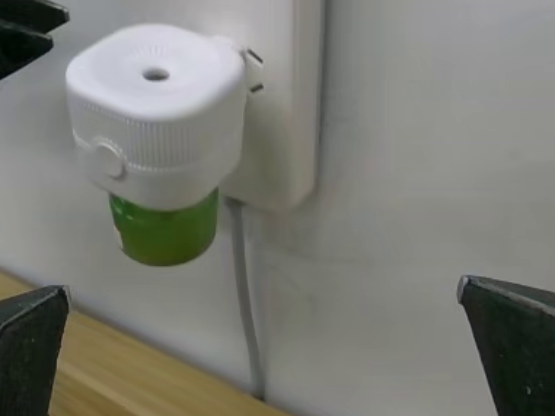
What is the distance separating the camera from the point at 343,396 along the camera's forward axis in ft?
1.17

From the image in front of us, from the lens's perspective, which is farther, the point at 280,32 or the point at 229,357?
the point at 229,357

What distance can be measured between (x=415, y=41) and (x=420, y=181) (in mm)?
59

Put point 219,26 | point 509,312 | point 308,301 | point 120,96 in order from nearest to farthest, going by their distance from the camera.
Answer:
point 509,312, point 120,96, point 219,26, point 308,301

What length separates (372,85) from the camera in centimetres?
23.9

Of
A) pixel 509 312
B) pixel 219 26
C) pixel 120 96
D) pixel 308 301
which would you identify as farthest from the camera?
pixel 308 301

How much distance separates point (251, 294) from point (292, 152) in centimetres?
13.9

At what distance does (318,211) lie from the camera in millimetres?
288

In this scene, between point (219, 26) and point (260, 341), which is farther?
point (260, 341)

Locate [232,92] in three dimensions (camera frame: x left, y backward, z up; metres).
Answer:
(0.016, -0.199, 0.040)

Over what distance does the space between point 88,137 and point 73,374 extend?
272mm

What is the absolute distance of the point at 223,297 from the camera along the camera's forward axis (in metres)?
0.37

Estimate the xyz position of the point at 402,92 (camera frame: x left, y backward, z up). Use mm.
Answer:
(-49, -234, 45)

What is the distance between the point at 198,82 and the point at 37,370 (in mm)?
129

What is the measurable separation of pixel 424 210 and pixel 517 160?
0.146 ft

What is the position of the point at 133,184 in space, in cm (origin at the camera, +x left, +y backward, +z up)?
(5.0, -19.2, 0.8)

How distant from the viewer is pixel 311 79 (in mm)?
227

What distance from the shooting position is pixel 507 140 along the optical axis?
0.735 feet

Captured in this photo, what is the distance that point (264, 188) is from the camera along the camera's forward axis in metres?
0.26

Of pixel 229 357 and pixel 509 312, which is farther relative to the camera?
pixel 229 357

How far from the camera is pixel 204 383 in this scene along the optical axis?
1.286 ft

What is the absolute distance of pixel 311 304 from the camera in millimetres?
329

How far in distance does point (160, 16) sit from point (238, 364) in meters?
0.25
